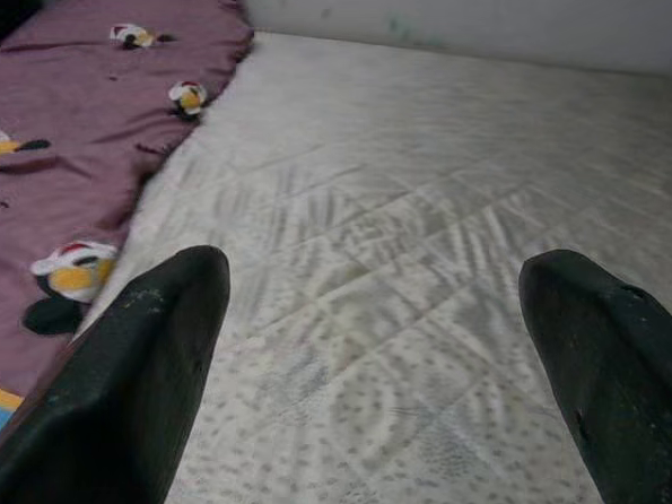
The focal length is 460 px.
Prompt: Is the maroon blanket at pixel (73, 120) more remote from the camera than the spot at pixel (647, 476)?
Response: yep

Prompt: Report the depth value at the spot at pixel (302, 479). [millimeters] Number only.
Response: 388

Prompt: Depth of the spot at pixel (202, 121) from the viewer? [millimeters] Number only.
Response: 829

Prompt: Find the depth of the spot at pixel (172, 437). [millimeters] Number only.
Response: 73

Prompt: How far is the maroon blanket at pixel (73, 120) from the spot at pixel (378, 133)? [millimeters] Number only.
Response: 511

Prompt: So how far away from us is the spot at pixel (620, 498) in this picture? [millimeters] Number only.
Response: 67

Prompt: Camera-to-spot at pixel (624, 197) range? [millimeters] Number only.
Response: 756

